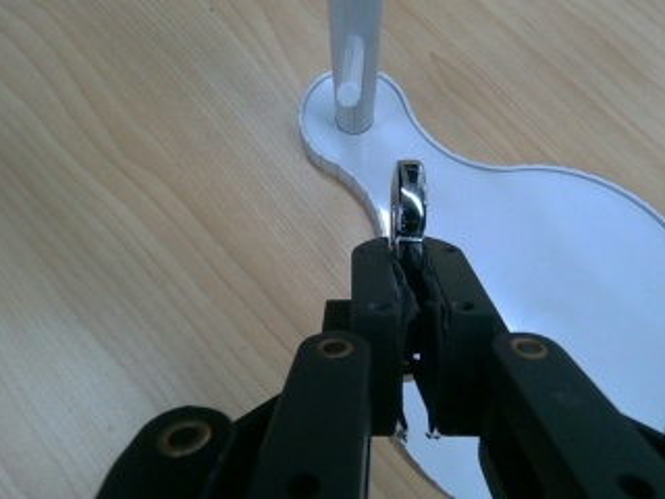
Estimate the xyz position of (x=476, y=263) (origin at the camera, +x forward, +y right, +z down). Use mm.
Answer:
(214, 70, 7)

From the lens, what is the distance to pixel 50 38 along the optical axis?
0.891ft

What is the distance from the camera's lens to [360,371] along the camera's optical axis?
67 millimetres

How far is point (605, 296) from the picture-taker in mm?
206

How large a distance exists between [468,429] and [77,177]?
24.5 cm

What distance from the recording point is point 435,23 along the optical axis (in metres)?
0.260

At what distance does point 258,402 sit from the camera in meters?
0.218

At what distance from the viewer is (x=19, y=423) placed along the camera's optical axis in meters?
0.224

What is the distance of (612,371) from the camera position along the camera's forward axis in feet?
0.652

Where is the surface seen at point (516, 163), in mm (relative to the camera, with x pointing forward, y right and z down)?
(237, 100, -47)

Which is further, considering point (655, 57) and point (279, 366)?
point (655, 57)

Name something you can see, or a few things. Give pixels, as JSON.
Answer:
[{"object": "shiny metal ring", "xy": [408, 200]}, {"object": "post", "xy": [354, 63]}]

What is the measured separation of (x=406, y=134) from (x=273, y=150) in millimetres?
72

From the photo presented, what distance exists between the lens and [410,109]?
0.763ft

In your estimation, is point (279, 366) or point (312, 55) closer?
point (279, 366)

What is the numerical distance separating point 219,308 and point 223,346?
0.061 ft

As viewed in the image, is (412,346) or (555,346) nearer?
(555,346)

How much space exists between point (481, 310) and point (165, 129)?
22.5 centimetres
